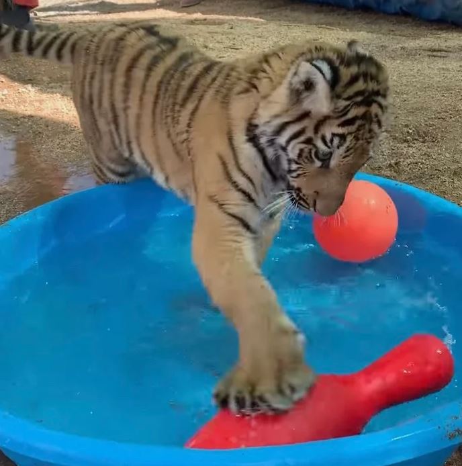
What is the distance between the camera and pixel (342, 169)?
(A) 0.78 meters (B) 1.44 meters

B

Estimate depth: pixel (132, 235).
(A) 0.58 meters (B) 1.28 meters (C) 1.90 meters (D) 0.86 meters

C

what depth is the orange ball at
(A) 0.51 meters (B) 1.68 meters (C) 0.93 meters

B

what depth is the red floating toy @ (339, 401) at
(A) 2.29 meters (B) 1.24 meters (C) 4.23 meters

B

How much distance separates the camera from pixel (246, 136)?
(A) 2.57 meters (B) 1.50 meters (C) 4.41 meters (D) 7.57 meters

B

please estimate depth for pixel (321, 343)
(A) 1.58 meters (B) 2.77 meters (C) 0.90 meters

A

How far apart, point to point, are the orange ball @ (358, 224) and the red floating toy @ (339, 401)?
(A) 0.28 meters (B) 0.49 meters

B

